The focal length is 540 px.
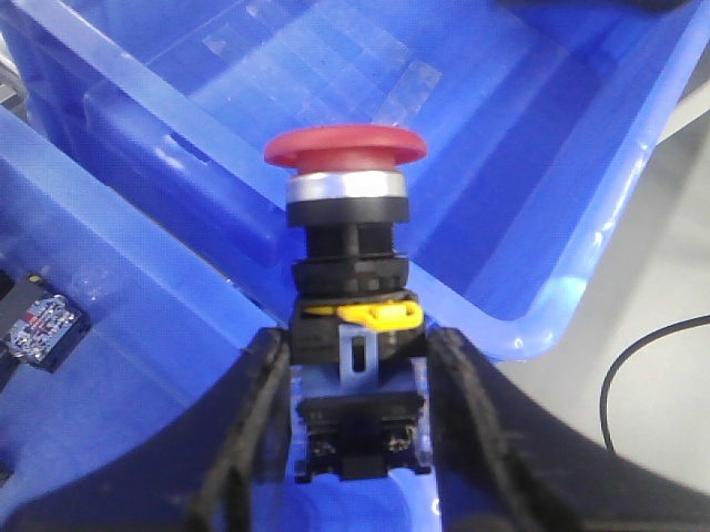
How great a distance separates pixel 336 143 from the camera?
109mm

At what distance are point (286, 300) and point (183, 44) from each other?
24.8cm

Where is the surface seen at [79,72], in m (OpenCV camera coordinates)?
(-0.122, -0.074, 0.241)

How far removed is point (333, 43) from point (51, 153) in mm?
312

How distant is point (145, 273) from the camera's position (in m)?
0.192

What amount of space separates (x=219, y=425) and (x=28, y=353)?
0.259 m

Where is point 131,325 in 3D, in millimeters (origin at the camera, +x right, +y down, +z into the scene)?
(-109, 41, 266)

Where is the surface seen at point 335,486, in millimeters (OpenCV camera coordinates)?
(-9, 107, 239)

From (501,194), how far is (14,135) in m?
0.348

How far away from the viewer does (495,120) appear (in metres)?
0.493

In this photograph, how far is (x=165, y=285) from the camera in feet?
0.623

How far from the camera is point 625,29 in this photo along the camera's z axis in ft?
1.700

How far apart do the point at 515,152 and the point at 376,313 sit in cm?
40.2

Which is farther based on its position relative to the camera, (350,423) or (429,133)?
(429,133)

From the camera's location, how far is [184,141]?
221 mm

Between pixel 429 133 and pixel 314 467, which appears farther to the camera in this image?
pixel 429 133

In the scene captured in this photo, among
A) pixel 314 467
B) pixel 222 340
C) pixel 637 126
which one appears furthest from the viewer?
pixel 637 126

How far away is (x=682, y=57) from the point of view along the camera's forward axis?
0.315m

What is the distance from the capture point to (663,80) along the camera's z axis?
300mm

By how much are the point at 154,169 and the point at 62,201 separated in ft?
0.155

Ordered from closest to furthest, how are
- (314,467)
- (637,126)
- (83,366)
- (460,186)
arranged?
(314,467)
(637,126)
(83,366)
(460,186)

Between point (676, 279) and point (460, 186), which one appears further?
point (676, 279)

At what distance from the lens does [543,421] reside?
78 mm
